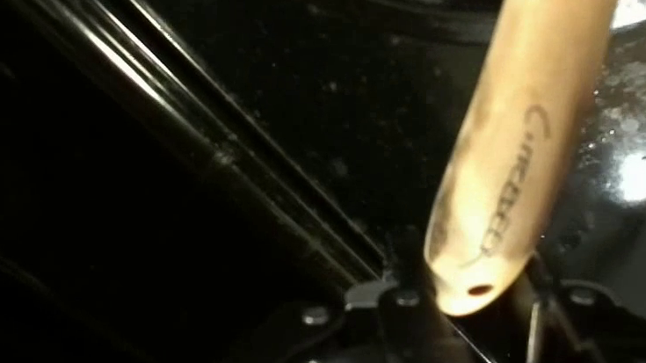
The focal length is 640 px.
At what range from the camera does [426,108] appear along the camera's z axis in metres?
0.24

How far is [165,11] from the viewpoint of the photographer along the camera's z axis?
23.2cm

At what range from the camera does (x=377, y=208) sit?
283 mm

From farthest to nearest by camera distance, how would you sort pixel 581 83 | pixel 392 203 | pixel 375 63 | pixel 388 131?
pixel 392 203, pixel 388 131, pixel 375 63, pixel 581 83

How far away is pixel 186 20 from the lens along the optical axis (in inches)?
9.17

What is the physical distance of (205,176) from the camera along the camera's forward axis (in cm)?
25.7

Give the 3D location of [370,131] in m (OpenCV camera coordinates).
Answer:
(0.019, -0.019, 0.251)

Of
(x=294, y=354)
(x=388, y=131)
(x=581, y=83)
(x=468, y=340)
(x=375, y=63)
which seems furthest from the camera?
(x=468, y=340)

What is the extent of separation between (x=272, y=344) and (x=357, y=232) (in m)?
0.18

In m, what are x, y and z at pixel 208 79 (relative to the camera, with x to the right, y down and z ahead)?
(-0.043, -0.039, 0.249)

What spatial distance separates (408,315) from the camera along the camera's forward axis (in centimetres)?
12.1

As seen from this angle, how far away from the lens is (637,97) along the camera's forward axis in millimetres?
214

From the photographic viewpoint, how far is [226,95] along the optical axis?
25.3 cm

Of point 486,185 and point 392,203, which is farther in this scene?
point 392,203

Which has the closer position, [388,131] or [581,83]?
[581,83]

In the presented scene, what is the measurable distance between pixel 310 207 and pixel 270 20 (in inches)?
3.47

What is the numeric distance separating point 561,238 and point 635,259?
3.3cm

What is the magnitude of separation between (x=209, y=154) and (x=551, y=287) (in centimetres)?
15.7

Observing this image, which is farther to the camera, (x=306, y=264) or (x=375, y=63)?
(x=306, y=264)

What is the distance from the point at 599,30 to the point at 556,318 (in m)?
0.06

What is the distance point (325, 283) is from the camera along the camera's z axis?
0.29 meters

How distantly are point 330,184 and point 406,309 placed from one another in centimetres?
15.7

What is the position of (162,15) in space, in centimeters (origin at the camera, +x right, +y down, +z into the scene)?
(-5.7, -5.9, 23.4)
